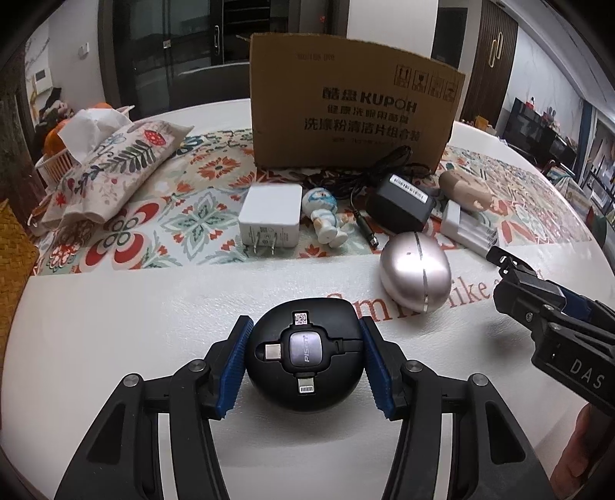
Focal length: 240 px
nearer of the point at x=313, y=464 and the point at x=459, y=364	the point at x=313, y=464
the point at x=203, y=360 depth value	3in
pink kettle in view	nope
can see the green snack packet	nope
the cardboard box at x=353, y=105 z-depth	7in
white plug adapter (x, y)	x=268, y=219
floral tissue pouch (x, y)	x=111, y=169
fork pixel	no fork in view
